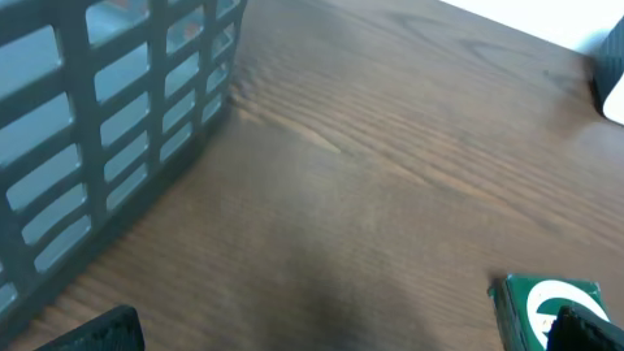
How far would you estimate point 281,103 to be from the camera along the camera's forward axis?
1.140 ft

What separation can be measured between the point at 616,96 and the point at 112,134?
1.560ft

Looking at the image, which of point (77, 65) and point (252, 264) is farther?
point (252, 264)

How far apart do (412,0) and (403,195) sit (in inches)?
13.19

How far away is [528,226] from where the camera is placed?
1.015 ft

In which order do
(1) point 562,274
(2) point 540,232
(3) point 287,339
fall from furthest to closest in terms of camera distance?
(2) point 540,232
(1) point 562,274
(3) point 287,339

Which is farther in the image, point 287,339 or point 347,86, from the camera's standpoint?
point 347,86

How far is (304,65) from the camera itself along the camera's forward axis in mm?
389

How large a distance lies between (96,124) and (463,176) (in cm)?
26.7

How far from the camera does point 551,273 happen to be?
28.3 cm

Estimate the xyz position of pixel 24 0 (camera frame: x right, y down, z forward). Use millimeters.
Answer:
(-67, -41, 103)

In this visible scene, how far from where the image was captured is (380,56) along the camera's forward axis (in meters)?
0.426

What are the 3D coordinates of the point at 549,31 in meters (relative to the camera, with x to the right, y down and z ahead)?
(0.317, -0.192, 0.538)

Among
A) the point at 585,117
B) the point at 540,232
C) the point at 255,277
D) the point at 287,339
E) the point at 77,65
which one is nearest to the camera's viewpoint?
the point at 77,65

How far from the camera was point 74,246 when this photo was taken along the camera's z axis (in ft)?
0.637

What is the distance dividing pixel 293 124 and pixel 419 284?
15.4 cm

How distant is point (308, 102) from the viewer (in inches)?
13.95

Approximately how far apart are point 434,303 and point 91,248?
0.191m

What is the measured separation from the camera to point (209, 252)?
0.247 meters

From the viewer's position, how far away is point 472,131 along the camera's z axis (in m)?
0.374

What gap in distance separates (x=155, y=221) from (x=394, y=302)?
0.149 meters

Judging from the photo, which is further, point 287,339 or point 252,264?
point 252,264

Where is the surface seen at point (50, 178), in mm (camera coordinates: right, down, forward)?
(-97, 1, 163)
